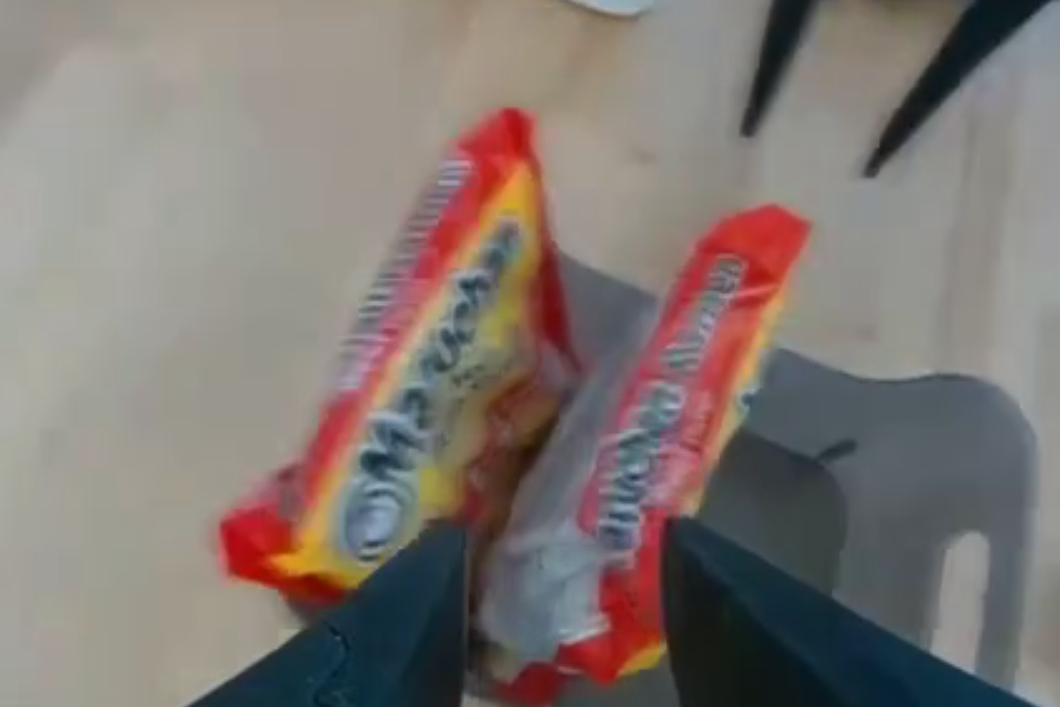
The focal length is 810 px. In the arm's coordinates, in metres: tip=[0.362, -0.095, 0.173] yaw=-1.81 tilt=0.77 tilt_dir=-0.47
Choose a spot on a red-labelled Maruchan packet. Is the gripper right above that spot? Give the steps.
Red-labelled Maruchan packet: pixel (459, 369)
Going straight down, the gripper lands at: (403, 665)
Error right in the picture ≈ -0.002 m
Error up in the picture ≈ 0.057 m
Picture right, in the arm's axes = (cos(yaw), sin(yaw)) = (cos(-1.81), sin(-1.81)) = (-0.237, -0.972)
Picture up, in the arm's axes = (-sin(yaw), cos(yaw)) = (0.972, -0.237)
Move = error right × picture right + error up × picture up = -0.002 × (-0.237, -0.972) + 0.057 × (0.972, -0.237) = (0.056, -0.012) m
Goal = tip + move = (0.362, -0.095) + (0.056, -0.012) = (0.418, -0.107) m
Length of the move = √(0.056² + (-0.012)²) = 0.057 m
Lined up (within 0.02 m)? 0.057 ≥ 0.02, so no
